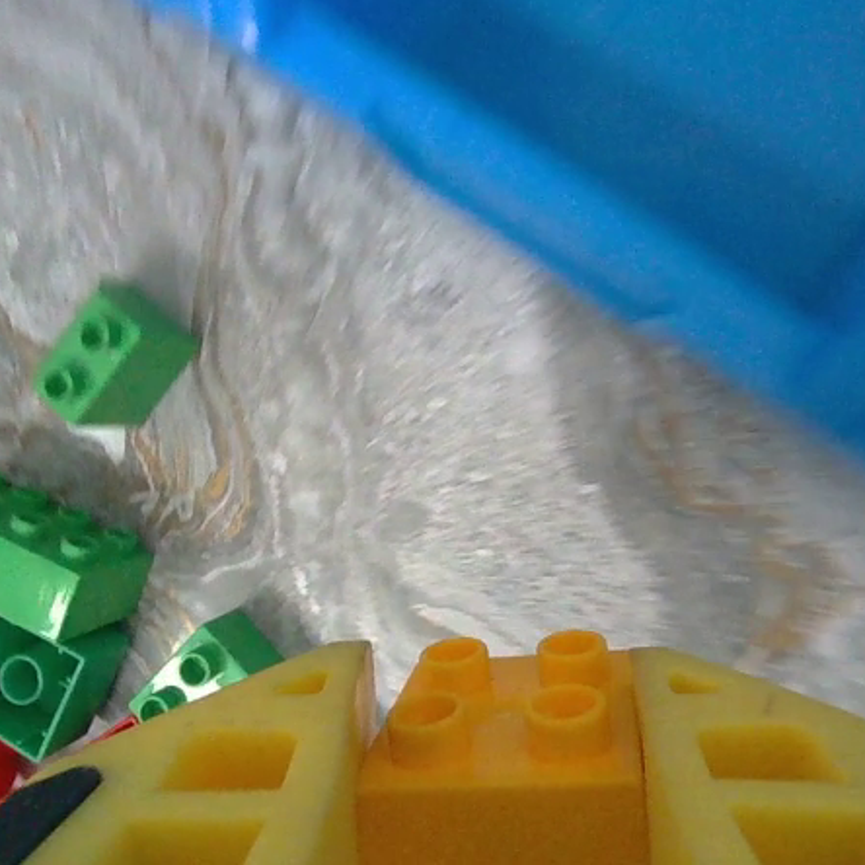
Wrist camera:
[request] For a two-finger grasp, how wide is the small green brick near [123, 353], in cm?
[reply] 3.2 centimeters
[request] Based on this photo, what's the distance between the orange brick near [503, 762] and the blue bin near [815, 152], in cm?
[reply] 17.2 centimeters
